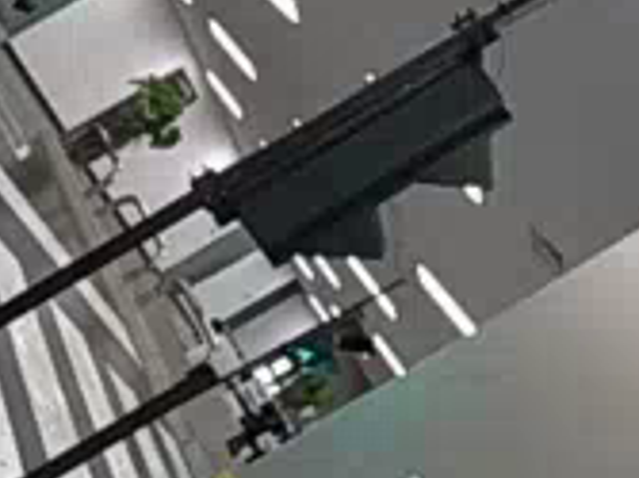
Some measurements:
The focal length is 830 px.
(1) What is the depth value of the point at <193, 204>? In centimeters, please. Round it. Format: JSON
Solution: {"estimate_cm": 202}
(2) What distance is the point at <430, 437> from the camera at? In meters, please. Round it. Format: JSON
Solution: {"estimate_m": 2.36}
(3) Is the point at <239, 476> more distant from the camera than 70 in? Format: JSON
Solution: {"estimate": true}
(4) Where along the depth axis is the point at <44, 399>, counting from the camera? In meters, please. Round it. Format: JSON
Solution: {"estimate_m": 3.96}
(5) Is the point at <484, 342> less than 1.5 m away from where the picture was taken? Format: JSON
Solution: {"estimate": false}
